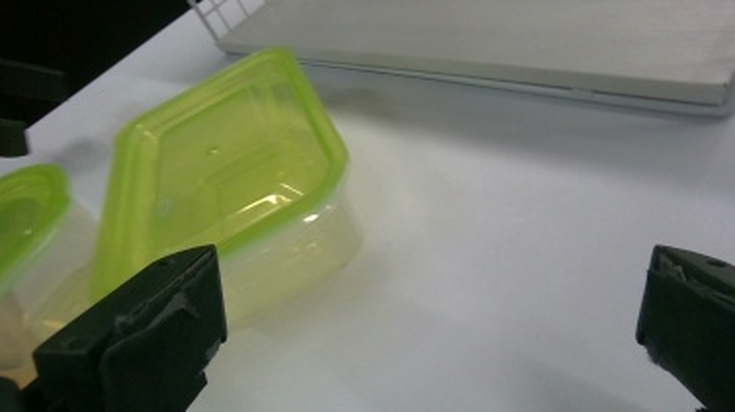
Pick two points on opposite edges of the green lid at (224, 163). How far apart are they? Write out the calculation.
True size ~ 10.8 cm
Endpoints: (100, 232), (323, 109)
Size in the image = sqrt((323 - 100)**2 + (232 - 109)**2) = 255 px
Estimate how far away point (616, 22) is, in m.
0.208
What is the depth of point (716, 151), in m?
0.163
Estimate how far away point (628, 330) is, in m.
0.134
